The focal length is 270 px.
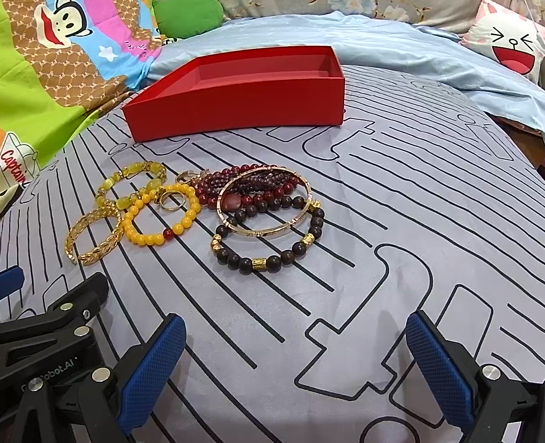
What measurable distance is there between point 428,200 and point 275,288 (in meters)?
0.12

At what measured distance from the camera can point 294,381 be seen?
0.10m

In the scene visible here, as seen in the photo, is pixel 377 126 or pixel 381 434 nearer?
pixel 381 434

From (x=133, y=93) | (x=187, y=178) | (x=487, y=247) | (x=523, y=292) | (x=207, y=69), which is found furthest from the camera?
(x=133, y=93)

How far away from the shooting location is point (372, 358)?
4.18 inches

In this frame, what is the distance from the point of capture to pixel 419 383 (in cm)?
9.3

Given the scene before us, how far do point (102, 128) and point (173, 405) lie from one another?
1.386 feet

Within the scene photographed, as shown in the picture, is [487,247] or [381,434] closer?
[381,434]

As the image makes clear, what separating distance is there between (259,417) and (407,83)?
1.545 feet

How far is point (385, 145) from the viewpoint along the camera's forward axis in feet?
0.74

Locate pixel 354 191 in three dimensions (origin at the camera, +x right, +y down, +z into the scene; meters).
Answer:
(0.057, -0.022, 0.187)

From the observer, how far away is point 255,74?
431 mm

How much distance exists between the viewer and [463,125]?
254 millimetres

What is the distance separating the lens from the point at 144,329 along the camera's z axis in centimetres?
12.8

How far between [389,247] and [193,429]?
5.56 inches

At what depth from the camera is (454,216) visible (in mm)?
158

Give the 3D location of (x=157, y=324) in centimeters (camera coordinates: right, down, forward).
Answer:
(-6.3, 5.4, 13.1)

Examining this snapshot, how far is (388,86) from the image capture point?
35.0cm

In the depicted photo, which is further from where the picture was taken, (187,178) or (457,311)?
(187,178)

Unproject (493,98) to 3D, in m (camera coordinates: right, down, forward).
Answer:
(0.491, -0.298, 0.423)

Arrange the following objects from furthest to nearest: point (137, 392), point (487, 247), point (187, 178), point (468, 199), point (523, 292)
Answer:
point (187, 178) > point (468, 199) > point (487, 247) > point (523, 292) > point (137, 392)

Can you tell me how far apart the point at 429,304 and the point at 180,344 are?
12.3cm

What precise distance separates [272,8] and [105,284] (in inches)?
54.63
